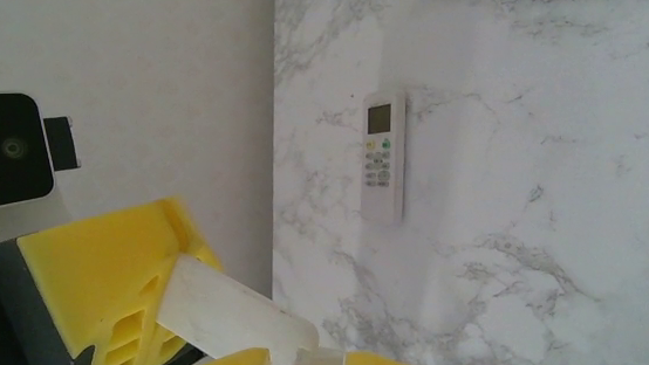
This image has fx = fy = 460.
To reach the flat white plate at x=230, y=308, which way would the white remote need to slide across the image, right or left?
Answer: left
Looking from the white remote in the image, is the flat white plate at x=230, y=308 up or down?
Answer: down
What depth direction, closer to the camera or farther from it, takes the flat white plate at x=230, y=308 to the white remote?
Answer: farther
